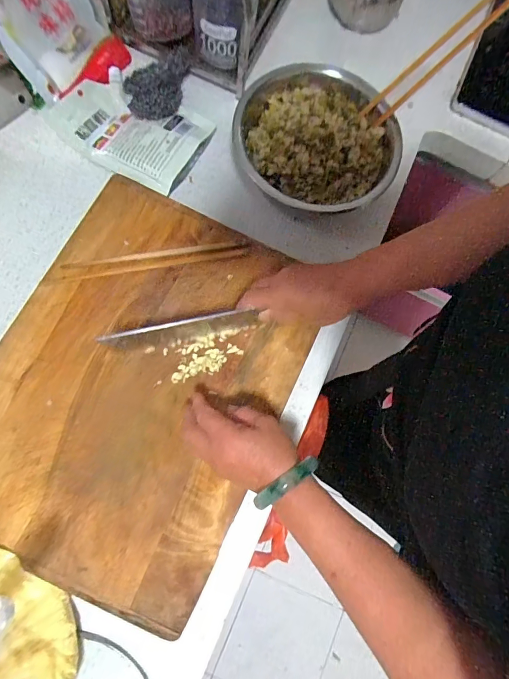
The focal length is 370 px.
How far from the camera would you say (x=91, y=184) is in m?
0.523

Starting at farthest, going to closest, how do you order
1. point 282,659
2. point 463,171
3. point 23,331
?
point 282,659 → point 463,171 → point 23,331

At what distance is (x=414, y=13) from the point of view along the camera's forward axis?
26.95 inches

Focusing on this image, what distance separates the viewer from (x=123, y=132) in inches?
21.08

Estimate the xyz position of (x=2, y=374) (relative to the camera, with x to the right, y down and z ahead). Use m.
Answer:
(-0.294, 0.041, 0.436)

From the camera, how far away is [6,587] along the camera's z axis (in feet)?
1.255

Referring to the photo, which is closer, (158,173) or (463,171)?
(158,173)

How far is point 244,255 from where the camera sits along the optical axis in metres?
0.487

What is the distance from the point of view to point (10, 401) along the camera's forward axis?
0.430m

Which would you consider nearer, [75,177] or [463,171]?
[75,177]

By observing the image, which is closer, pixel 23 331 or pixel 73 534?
pixel 73 534

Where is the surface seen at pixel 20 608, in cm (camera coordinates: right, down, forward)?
(-23.9, 27.4, 38.0)

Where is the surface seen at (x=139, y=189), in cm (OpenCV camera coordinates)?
(-15.4, -20.2, 50.2)

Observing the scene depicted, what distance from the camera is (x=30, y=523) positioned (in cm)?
40.1

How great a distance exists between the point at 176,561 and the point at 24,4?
690 millimetres

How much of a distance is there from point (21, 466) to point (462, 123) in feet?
2.711

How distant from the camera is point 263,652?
112.7 cm

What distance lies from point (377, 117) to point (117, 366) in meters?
0.490

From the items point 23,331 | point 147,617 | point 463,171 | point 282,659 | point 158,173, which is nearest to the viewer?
point 147,617

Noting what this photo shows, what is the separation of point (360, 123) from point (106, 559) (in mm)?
623

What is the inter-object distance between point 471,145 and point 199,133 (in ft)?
1.498

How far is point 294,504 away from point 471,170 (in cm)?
65.1

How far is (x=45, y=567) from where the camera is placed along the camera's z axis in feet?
1.301
